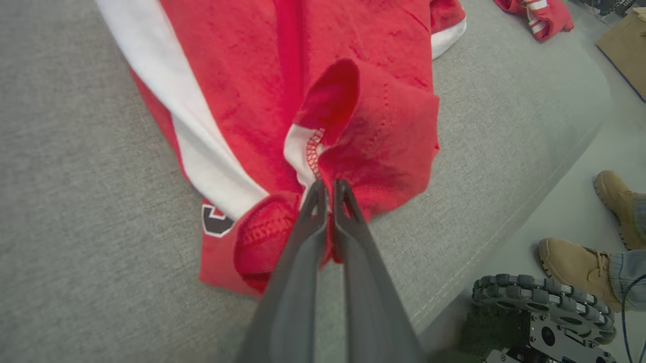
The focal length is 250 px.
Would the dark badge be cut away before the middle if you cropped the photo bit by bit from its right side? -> no
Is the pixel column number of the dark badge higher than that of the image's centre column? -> no
